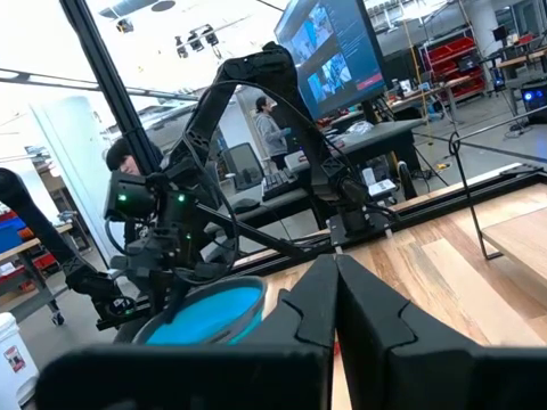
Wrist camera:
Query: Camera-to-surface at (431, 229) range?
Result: 0.69 m
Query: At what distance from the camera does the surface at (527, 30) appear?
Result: 4.68 m
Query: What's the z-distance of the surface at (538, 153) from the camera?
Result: 3.37 m
